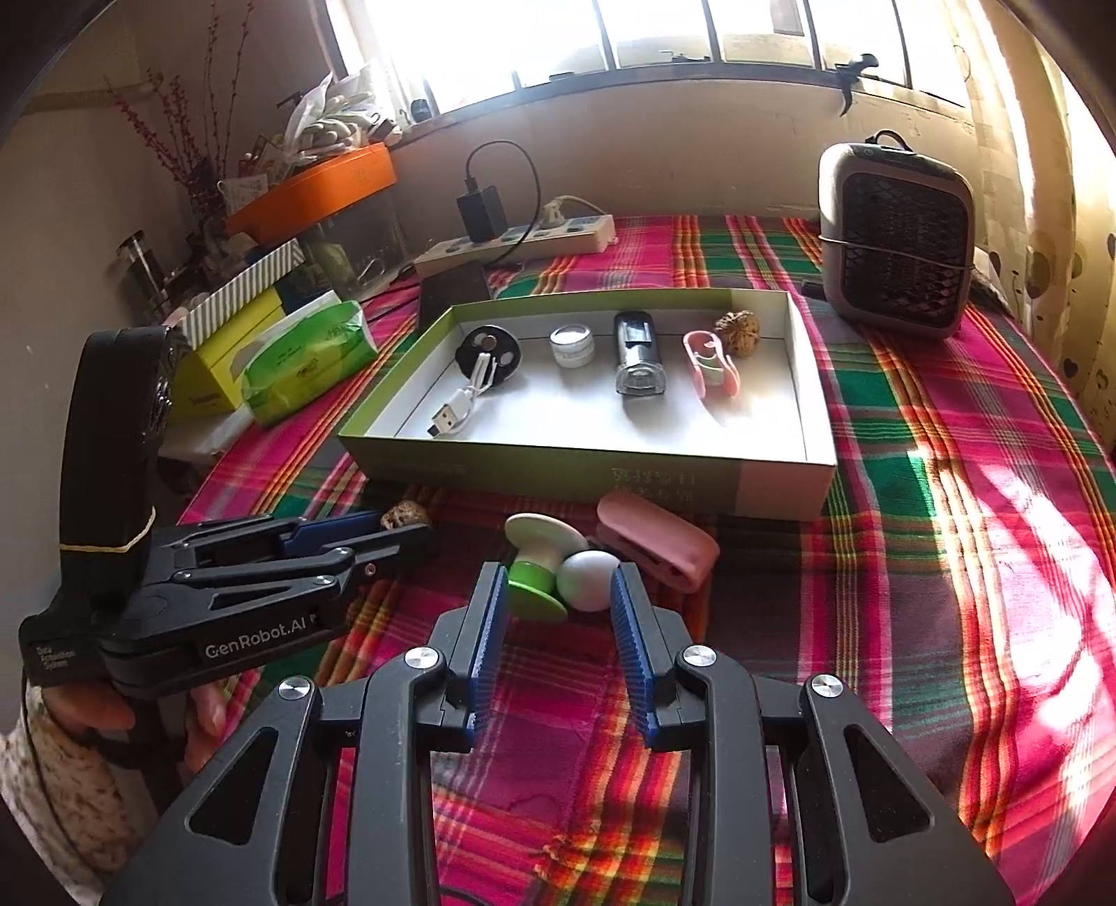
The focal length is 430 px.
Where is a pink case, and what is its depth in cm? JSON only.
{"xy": [656, 539], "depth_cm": 14.8}
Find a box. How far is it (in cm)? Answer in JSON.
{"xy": [556, 432], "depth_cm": 23.2}
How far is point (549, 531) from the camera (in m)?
0.157
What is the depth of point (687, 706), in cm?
6.8
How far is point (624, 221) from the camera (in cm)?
49.4
